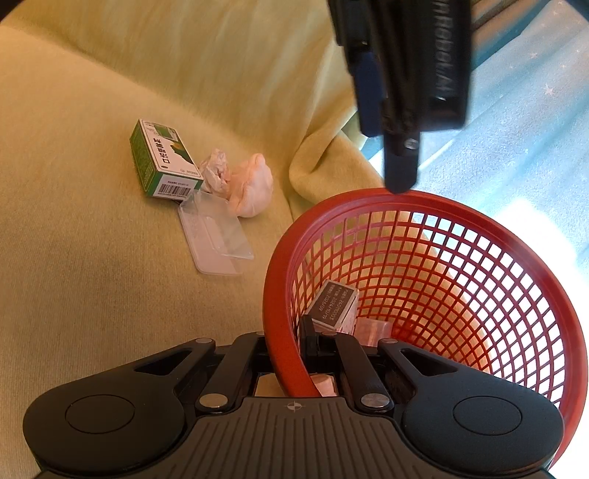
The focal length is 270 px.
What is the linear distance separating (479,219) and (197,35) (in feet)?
1.829

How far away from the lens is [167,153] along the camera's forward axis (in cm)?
30.8

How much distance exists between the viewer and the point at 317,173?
64.0 centimetres

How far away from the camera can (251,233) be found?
0.414 meters

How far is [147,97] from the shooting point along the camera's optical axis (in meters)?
0.425

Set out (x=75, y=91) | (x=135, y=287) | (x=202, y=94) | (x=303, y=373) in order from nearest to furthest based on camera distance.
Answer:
(x=303, y=373)
(x=135, y=287)
(x=75, y=91)
(x=202, y=94)

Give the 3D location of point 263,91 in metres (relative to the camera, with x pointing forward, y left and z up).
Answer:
(0.529, 0.043, 0.353)

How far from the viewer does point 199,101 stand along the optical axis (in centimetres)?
51.2

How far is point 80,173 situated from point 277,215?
34.9 cm

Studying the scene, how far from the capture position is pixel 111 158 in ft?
0.942

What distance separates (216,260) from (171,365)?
0.829 ft

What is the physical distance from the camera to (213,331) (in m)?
0.257

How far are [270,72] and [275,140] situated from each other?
0.167 metres

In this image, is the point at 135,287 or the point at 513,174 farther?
the point at 513,174

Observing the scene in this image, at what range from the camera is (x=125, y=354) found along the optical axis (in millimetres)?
179

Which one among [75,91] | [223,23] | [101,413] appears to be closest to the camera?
[101,413]

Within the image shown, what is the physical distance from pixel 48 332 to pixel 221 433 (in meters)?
0.179

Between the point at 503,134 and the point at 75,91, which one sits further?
the point at 503,134

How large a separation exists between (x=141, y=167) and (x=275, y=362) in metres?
0.313

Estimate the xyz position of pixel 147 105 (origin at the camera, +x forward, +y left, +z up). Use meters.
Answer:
(0.415, 0.246, 0.273)

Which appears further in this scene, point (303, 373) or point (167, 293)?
point (167, 293)

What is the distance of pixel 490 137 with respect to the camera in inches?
17.72

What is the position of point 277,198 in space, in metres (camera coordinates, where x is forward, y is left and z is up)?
(0.570, 0.011, 0.116)
